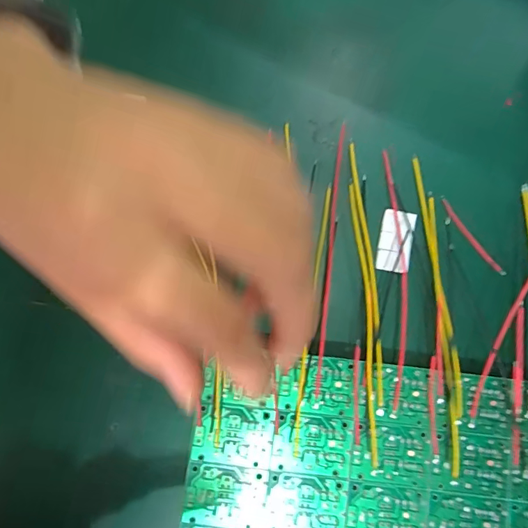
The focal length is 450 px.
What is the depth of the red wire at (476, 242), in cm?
21.9
